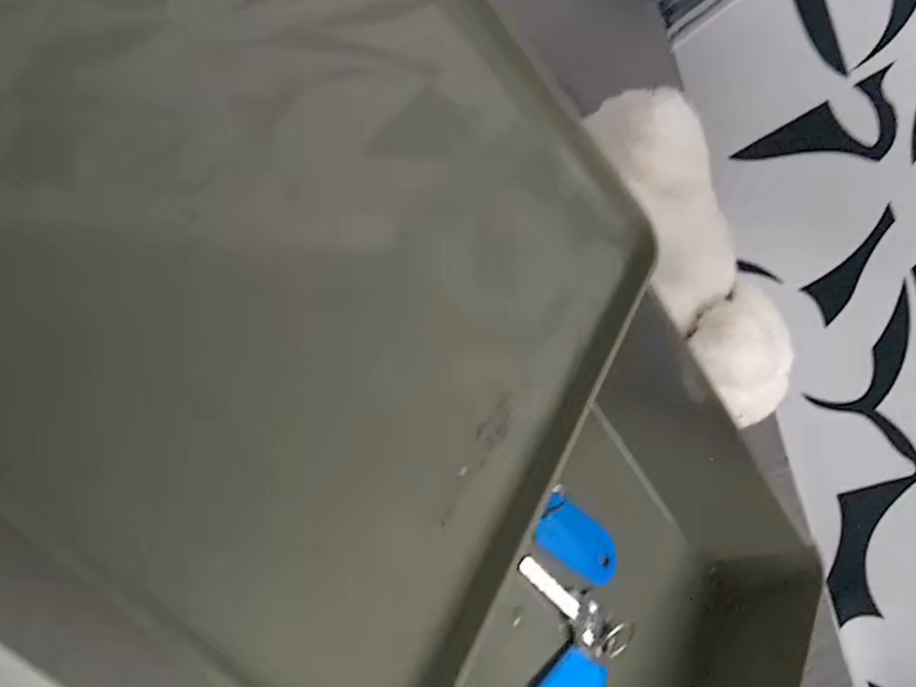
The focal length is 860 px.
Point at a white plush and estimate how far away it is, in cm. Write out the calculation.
Pixel: (649, 133)
Endpoints: (628, 93), (765, 417)
Size in the image = sqrt((765 - 628)^2 + (417 - 93)^2) = 352 px
Actual size ≈ 21.9 cm
Depth = focal length * actual size / size in the image = 860 * 21.9 / 352 = 53.5 cm
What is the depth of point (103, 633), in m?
0.163
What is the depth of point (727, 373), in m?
0.556
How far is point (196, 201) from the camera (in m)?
0.185
